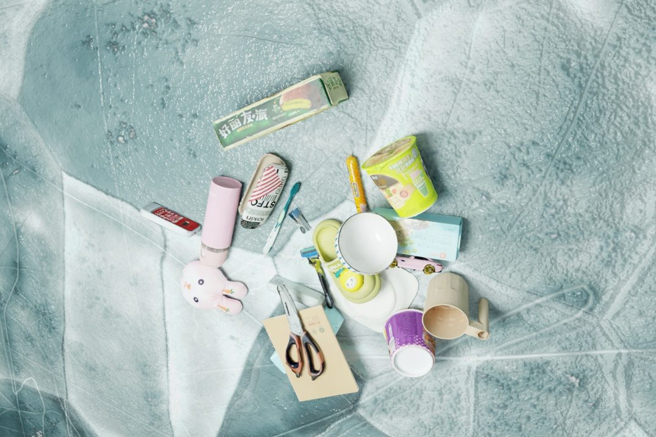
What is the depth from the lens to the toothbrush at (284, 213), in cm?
119.0
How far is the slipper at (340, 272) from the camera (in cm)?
111.4
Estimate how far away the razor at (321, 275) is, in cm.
119.4
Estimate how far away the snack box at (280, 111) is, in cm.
105.8
